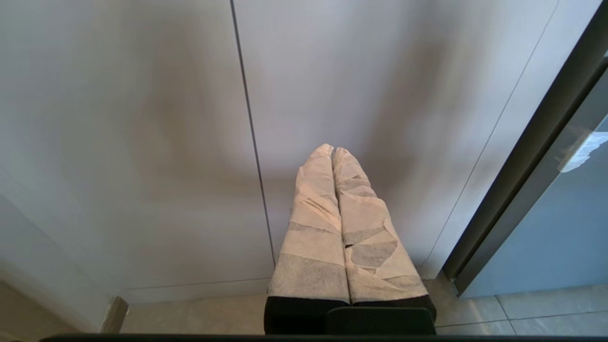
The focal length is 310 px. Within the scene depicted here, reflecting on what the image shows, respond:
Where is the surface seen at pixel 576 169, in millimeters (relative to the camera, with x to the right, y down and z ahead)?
(505, -11, 567)

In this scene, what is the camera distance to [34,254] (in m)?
0.61

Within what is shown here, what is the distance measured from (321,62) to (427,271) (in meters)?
0.81

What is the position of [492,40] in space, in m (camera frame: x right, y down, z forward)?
(0.285, -0.204, 0.462)

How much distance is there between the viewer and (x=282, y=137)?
54.2cm

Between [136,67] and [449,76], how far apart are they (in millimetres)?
472

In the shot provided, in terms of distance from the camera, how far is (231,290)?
0.93 m

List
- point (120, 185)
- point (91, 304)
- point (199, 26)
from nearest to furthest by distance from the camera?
point (199, 26), point (120, 185), point (91, 304)

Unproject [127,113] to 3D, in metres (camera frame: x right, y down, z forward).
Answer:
(-0.271, -0.095, 0.470)

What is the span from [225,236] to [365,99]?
448 mm

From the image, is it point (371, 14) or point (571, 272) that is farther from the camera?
point (571, 272)

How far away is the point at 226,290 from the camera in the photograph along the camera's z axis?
0.93m

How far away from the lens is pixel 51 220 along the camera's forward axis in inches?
23.95

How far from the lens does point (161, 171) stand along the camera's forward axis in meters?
0.56

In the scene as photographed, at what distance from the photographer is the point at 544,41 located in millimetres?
474

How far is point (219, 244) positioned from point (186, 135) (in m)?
0.33

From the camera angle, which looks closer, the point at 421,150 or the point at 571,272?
the point at 421,150

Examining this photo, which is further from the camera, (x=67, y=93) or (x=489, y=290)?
(x=489, y=290)

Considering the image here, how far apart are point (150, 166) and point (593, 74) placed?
76.3cm

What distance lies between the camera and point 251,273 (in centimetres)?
87.1

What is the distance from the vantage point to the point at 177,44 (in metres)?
0.41

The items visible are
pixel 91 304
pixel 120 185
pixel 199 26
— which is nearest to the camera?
pixel 199 26

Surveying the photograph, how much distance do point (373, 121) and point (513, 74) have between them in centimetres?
24.0
